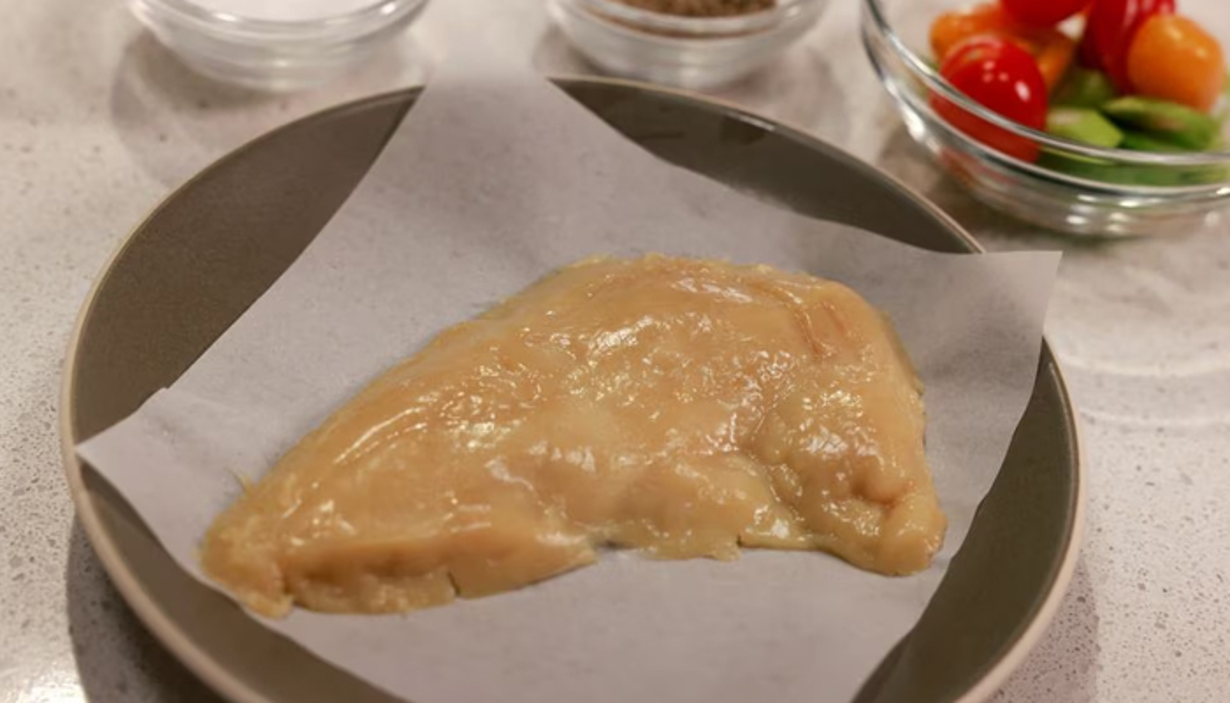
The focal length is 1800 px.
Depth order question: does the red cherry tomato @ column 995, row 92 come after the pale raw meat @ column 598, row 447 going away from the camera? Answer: Yes.
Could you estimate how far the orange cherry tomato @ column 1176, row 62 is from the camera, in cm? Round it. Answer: 50 centimetres.
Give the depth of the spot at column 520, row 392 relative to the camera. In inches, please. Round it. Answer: 16 inches.
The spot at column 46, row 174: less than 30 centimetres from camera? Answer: No.
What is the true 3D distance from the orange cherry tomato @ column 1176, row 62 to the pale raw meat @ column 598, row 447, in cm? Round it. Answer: 21 centimetres.
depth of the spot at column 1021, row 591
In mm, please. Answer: 381 millimetres.
